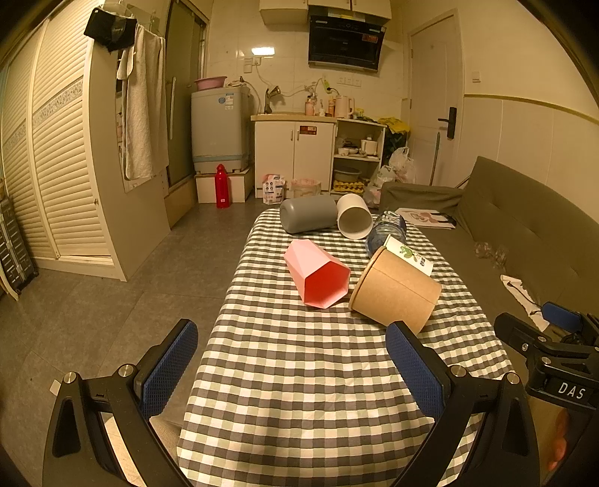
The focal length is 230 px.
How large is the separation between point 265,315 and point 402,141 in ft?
7.537

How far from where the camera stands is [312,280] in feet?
0.855

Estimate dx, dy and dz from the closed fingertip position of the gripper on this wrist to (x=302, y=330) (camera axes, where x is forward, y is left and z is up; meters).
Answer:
(0.123, -0.014, -0.050)

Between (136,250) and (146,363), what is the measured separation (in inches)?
53.62

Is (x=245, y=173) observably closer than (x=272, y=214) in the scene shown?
No

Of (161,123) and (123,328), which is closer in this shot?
(123,328)

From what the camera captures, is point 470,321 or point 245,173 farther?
point 245,173

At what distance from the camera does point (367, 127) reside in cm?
192.2

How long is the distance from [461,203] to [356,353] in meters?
1.315

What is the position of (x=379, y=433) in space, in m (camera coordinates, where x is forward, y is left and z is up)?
(0.144, -0.077, -0.154)

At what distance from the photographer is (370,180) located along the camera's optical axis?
212.6 cm

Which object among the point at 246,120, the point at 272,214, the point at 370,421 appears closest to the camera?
the point at 370,421

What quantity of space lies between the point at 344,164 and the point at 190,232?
5.099ft

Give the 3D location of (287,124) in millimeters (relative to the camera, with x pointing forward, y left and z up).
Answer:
(1752, 25, 1133)

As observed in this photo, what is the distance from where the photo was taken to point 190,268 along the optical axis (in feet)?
3.860

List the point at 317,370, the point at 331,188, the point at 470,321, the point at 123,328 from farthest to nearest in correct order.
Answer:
the point at 331,188, the point at 123,328, the point at 470,321, the point at 317,370

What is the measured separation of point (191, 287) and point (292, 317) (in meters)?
0.912

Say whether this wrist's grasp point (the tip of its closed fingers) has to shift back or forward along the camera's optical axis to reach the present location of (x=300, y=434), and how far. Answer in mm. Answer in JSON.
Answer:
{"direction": "forward", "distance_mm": 20}

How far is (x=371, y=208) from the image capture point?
1993mm

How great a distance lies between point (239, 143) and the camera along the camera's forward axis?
1.751 meters

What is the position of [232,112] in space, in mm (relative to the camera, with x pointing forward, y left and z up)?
(1591, 481, 1181)

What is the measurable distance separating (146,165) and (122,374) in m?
1.362

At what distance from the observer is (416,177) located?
5.955 ft

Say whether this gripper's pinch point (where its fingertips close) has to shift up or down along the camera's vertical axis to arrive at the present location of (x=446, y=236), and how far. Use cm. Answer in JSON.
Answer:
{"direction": "up", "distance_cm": 13.1}

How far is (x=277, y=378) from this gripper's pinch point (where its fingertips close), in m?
0.109

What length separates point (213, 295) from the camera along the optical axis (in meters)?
1.005

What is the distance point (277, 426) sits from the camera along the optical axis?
157 mm
